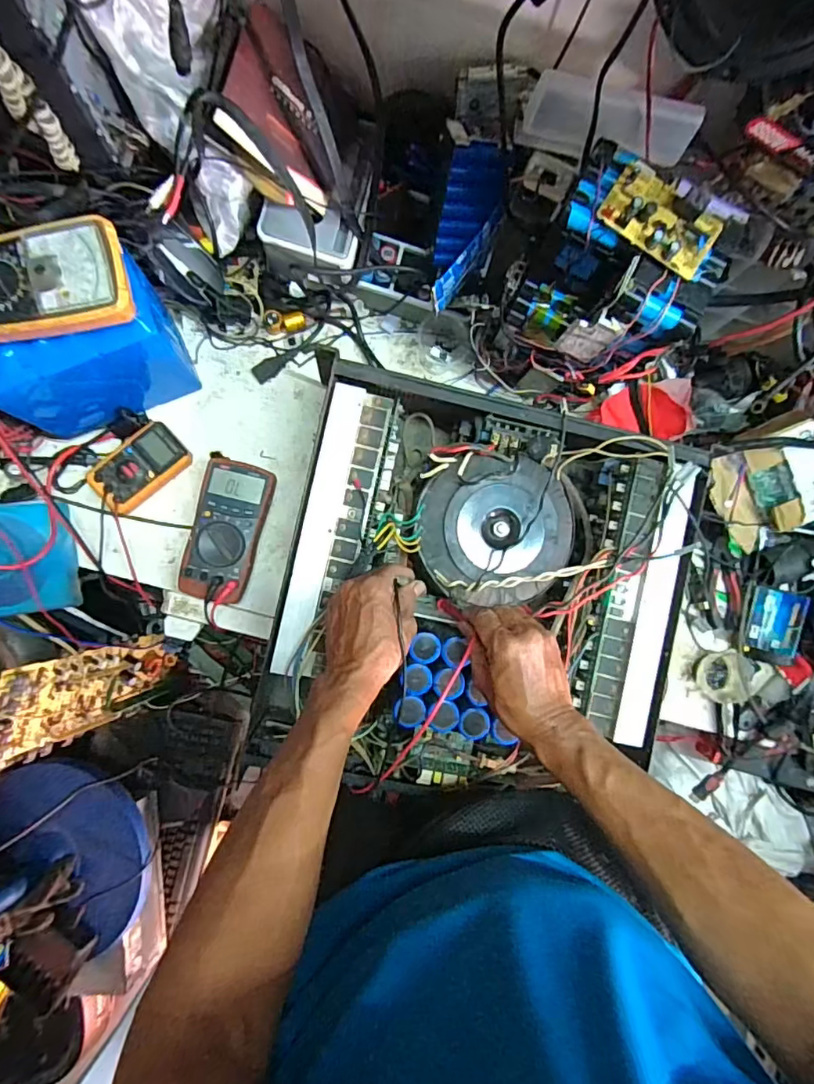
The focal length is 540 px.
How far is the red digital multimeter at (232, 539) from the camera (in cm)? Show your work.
Endpoints: (245, 463), (205, 602)
Physical size ≈ 17.8 cm
Apparent size = √((245 − 205)² + (602 − 463)²) = 145 px
Distance = focal length × physical size / apparent size = 540 × 17.8 / 145 = 66.3 cm
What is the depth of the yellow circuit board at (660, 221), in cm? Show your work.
Endpoints: (612, 185), (710, 255)
Physical size ≈ 9.8 cm
Apparent size = √((710 − 612)² + (255 − 185)²) = 120 px
Distance = focal length × physical size / apparent size = 540 × 9.8 / 120 = 44.1 cm
